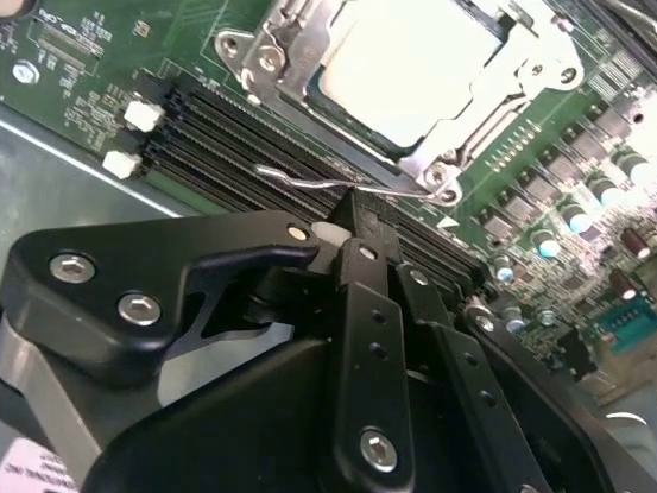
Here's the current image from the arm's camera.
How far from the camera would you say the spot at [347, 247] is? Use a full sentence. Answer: The picture puts the spot at [347, 247] at a depth of 12.3 centimeters.
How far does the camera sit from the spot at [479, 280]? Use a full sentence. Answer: Measured from the camera, the spot at [479, 280] is 19.7 centimeters away.
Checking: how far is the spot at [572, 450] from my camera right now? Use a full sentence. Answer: From the viewpoint of this photo, the spot at [572, 450] is 9.3 centimeters away.
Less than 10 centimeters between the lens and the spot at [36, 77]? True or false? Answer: false
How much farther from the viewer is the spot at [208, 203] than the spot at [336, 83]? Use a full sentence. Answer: Depth-wise, the spot at [208, 203] exceeds the spot at [336, 83] by 3.6 centimeters.
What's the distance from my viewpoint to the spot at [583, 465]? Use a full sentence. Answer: Seen from the camera, the spot at [583, 465] lies at a depth of 8.9 centimeters.
